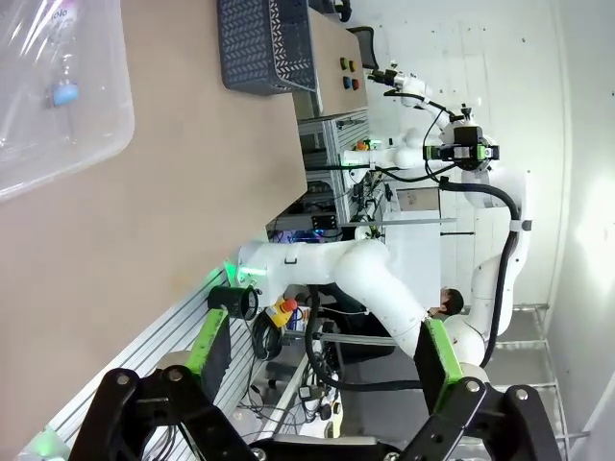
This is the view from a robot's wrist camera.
Query: From where the camera stands, is the blue-capped bottle or the spot at pixel [104, 324] closer?
Result: blue-capped bottle
Query: i need the depth for the spot at pixel [557, 347]
Measure in meters. Digits only.
Result: 2.946
